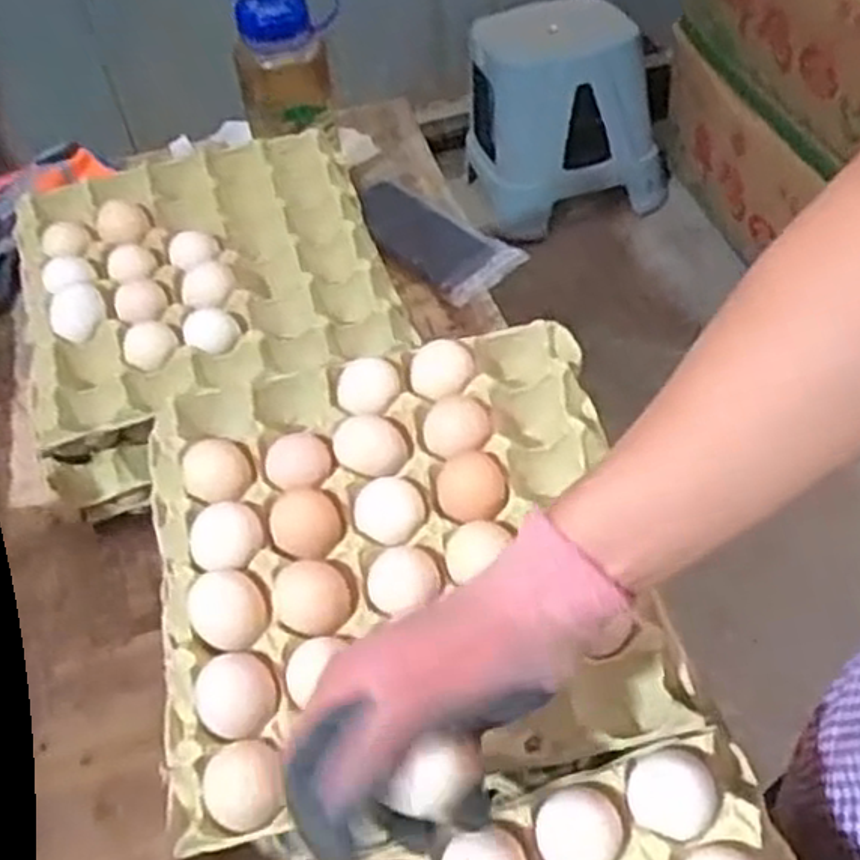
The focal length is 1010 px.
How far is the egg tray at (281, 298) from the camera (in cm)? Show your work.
Endpoints: (27, 333), (366, 225)
Actual size: about 28.6 cm
Size in the image = sqrt((366 - 27)^2 + (333 - 225)^2) = 356 px
Distance from the camera = focal length * actual size / size in the image = 1010 * 28.6 / 356 = 81.1 cm
